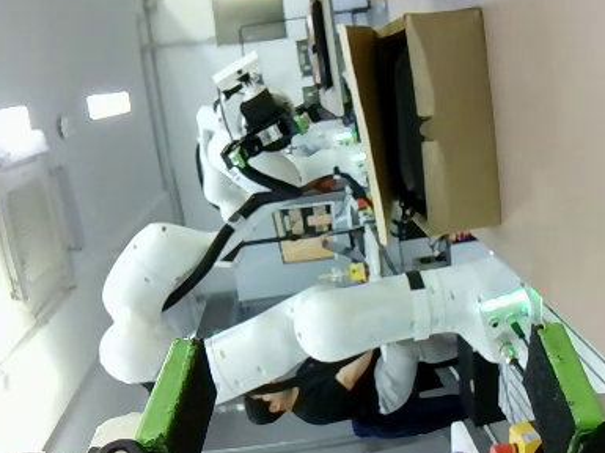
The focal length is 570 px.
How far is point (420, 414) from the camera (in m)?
2.846
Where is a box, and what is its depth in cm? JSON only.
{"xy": [447, 44], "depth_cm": 57.3}
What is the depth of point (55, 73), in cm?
336.0
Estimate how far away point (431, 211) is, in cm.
61.8
